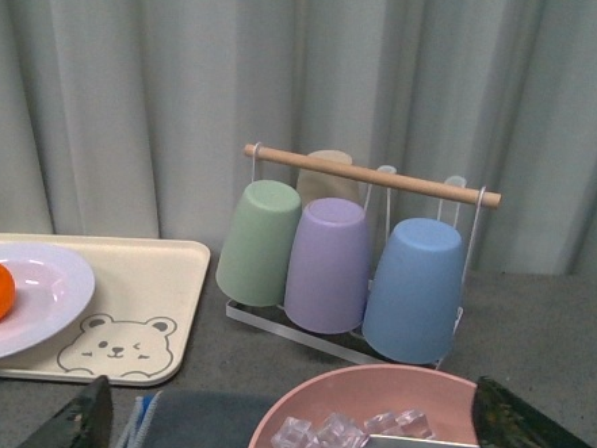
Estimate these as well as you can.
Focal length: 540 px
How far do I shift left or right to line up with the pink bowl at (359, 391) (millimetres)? Right 78 mm.
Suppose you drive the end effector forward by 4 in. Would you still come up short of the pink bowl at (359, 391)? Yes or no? Yes.
